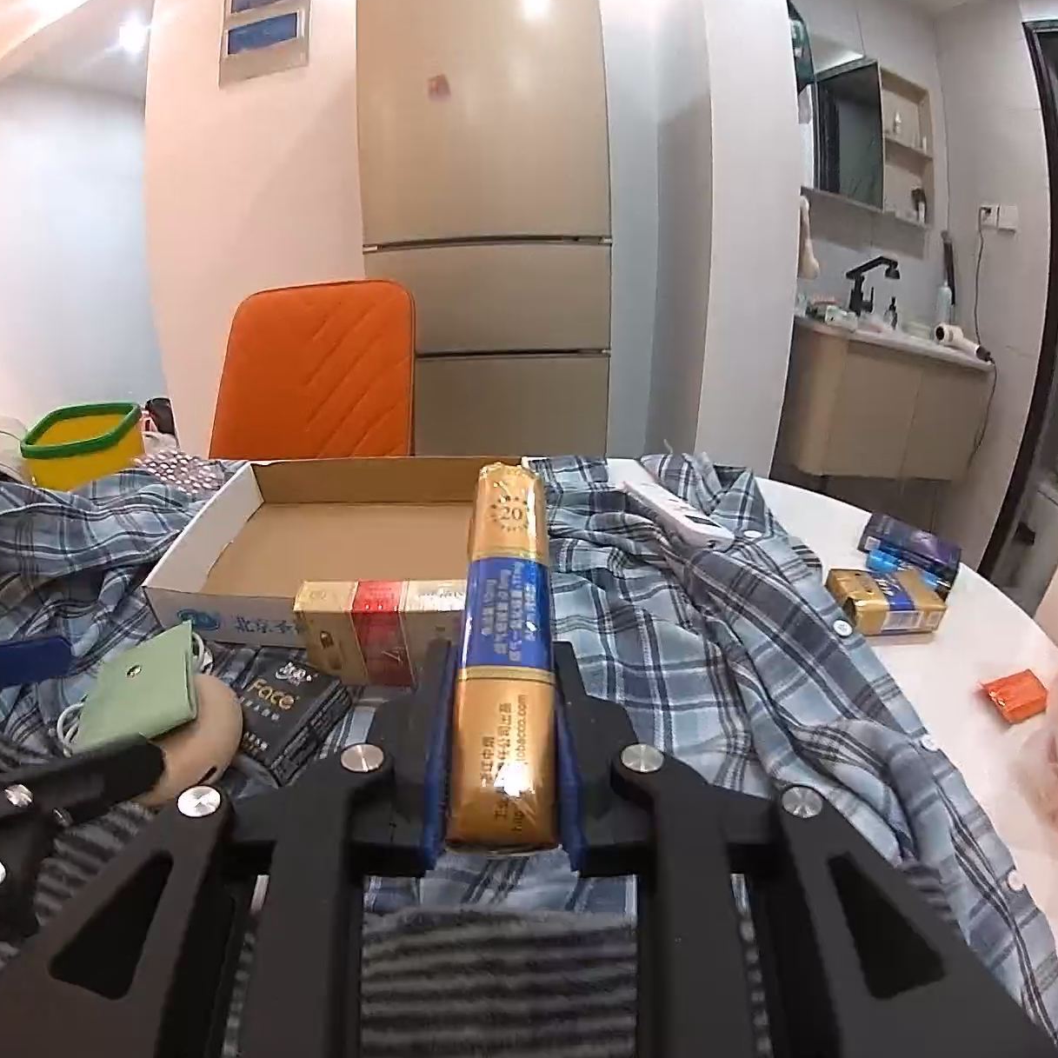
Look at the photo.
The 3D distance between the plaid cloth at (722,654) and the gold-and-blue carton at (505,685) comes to 22.6 cm.
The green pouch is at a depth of 20.6 cm.
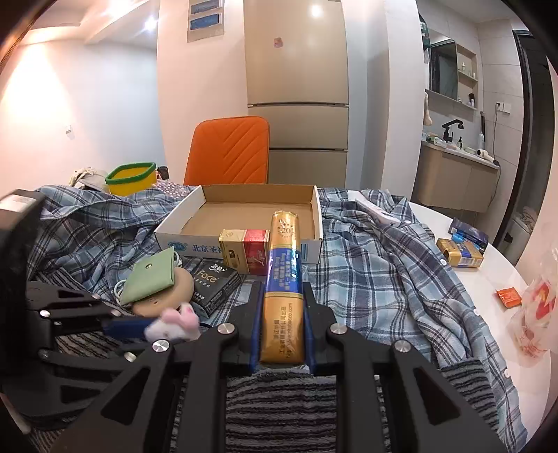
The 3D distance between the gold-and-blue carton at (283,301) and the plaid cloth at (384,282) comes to 20.4 cm.
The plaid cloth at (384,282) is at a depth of 24.4 cm.
